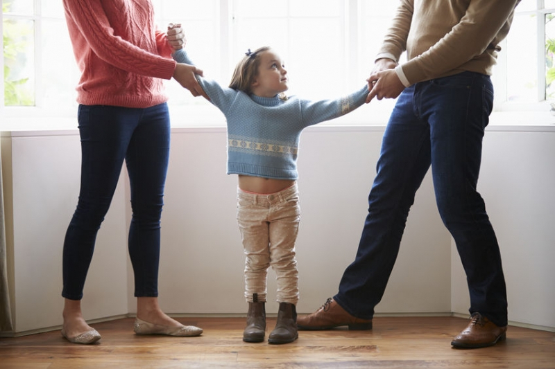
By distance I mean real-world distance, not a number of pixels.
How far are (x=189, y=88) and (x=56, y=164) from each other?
0.68m

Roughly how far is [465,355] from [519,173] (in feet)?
2.60

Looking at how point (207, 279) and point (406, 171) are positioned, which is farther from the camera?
point (207, 279)

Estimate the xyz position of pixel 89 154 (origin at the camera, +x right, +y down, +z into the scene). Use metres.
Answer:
(-0.66, -0.11, 2.20)

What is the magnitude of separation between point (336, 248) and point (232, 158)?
687 millimetres

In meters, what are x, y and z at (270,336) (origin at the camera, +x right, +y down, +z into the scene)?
(-0.03, 0.54, 2.24)

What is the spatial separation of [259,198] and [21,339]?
41.9 inches

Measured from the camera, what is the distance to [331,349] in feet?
7.12

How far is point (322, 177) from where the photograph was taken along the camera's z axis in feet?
8.80

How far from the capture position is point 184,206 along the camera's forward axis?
2711mm

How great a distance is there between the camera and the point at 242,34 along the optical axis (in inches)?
115

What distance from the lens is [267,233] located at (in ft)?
7.56

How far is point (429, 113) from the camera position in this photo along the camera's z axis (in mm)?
2189

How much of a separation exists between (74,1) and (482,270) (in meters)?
1.65

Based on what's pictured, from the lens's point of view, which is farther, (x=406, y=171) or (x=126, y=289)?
(x=126, y=289)

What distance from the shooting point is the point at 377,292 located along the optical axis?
2402 mm

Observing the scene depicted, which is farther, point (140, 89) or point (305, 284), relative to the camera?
point (305, 284)

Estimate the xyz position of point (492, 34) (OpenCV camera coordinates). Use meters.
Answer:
(0.70, -0.49, 2.07)

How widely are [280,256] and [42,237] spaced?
0.98 meters

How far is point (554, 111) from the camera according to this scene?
253 centimetres

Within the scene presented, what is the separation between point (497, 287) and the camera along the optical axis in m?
2.18
